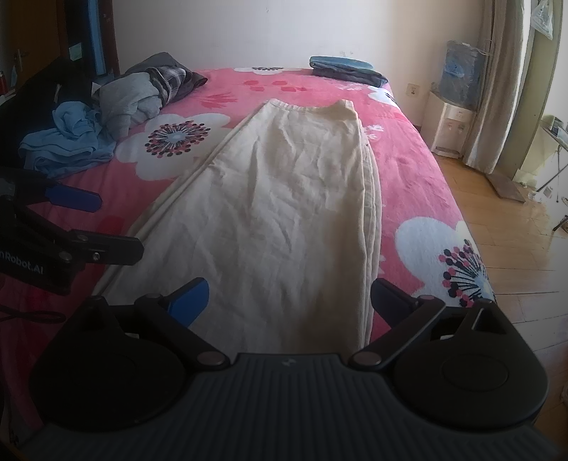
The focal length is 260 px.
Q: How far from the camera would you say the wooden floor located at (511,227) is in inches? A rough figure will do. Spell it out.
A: Forty-two inches
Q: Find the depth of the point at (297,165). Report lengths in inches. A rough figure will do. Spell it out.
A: Fourteen inches
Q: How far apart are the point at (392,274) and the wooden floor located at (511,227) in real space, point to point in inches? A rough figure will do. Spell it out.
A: Fifty-four inches
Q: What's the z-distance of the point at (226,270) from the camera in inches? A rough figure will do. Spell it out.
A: Ten inches
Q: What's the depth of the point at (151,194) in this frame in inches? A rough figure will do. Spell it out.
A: Fourteen inches
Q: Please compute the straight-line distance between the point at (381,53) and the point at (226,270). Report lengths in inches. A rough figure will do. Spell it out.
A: Sixty-seven inches
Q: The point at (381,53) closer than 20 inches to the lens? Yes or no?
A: No
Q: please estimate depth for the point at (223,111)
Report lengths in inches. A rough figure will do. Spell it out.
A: Twenty-two inches
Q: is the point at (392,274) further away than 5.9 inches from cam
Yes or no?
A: Yes
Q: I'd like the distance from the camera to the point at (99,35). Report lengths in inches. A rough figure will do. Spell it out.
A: Fifty-eight inches
